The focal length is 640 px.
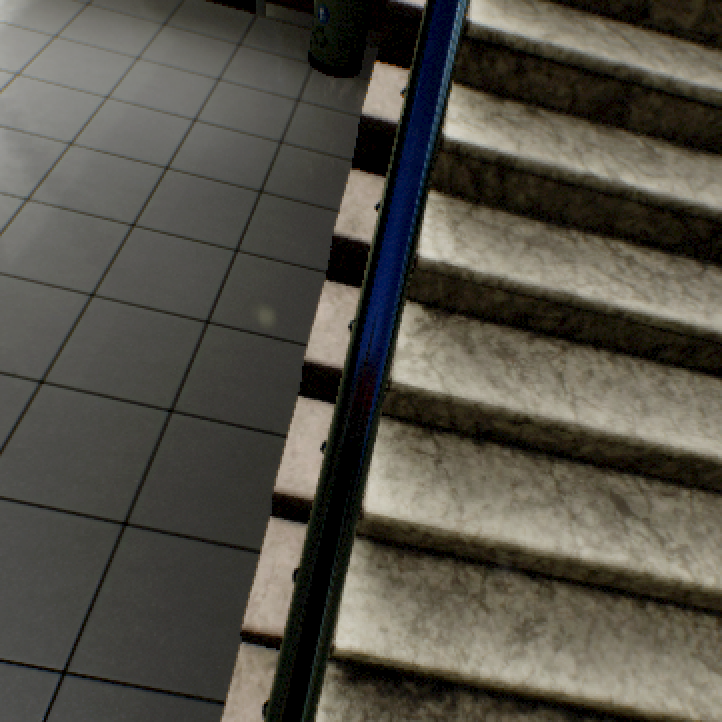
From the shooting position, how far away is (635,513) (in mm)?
1725

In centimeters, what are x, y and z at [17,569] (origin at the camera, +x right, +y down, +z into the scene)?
(-110, 67, 200)

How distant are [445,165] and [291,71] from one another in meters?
2.97

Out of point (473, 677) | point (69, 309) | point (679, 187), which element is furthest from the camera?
point (69, 309)

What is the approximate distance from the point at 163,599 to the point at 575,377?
1456mm

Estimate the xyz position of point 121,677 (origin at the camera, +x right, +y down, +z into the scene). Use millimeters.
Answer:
(-720, 953, 1842)

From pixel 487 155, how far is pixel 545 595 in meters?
1.21

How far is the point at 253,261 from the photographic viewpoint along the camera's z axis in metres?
3.15

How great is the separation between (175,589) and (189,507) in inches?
11.9

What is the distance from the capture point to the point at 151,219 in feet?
10.5

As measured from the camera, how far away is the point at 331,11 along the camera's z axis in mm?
4196

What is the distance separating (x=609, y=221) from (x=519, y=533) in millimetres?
953

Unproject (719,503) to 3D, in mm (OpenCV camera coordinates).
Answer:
(1033, 415, 1802)

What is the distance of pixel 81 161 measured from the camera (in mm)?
3404

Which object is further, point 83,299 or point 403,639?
point 83,299

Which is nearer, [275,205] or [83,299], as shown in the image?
[83,299]

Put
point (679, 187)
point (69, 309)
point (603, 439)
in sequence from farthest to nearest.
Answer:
point (69, 309) → point (679, 187) → point (603, 439)

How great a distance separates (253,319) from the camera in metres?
2.90

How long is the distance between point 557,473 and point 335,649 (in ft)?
2.53

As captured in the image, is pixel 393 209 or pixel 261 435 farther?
pixel 261 435

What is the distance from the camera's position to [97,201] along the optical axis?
10.6 feet

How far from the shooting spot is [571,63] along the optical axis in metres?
1.88

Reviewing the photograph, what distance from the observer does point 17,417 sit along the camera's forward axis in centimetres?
236
